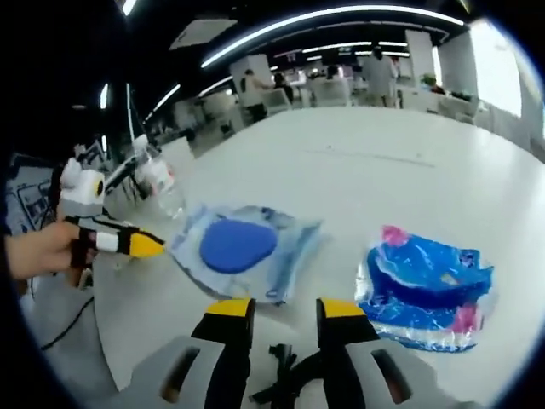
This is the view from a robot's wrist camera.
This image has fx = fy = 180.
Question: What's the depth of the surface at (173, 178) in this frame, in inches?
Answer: 11.9 inches.

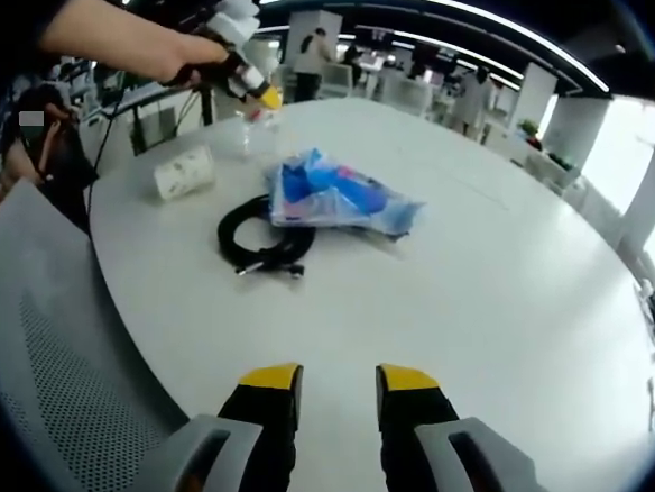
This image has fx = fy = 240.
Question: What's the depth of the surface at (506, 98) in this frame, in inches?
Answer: 132.3 inches.

